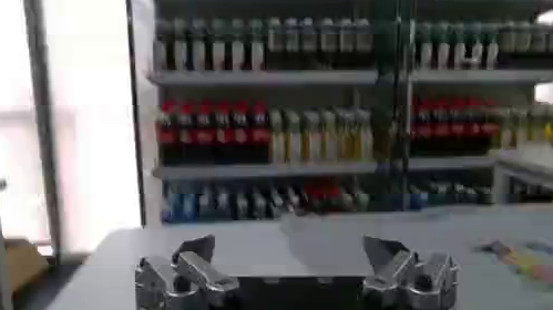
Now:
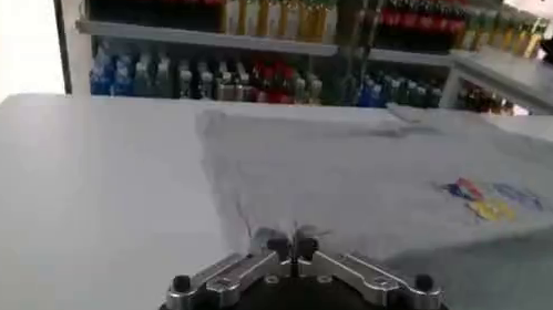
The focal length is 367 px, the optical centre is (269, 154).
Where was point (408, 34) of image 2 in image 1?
[442, 142]
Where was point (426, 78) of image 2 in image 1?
[473, 180]
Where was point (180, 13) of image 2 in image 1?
[234, 153]
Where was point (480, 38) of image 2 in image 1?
[517, 135]
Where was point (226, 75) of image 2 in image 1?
[278, 200]
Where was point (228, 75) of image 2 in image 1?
[280, 200]
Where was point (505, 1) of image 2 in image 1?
[536, 99]
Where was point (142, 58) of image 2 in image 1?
[204, 194]
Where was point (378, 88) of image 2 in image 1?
[425, 195]
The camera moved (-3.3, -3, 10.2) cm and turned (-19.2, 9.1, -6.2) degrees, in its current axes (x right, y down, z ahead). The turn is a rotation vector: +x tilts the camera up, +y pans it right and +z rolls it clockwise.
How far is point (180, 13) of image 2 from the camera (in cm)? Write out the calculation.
Match in image 1: (234, 153)
Lens distortion: small
With the camera's turn undone = (234, 153) rotated by (19.2, -9.1, 6.2) degrees = (177, 15)
Shift in x = 177 - 180 = -3 px, too small to triangulate
Estimated depth ≈ 124.0 cm
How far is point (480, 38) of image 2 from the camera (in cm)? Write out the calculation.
Match in image 1: (517, 135)
Lens distortion: small
With the camera's turn undone = (517, 135) rotated by (19.2, -9.1, 6.2) degrees = (459, 37)
Shift in x = 459 - 480 = -21 px
Pixels from centre = 459 - 269 = 190 px
Depth = (focal length × move right - pixels from centre × move ahead) / shift = (367 × (-3.3) - 190 × 10.2) / (-21) = (-1211.1 - 1938) / (-21) = -3149.1 / (-21) = 150.0 cm
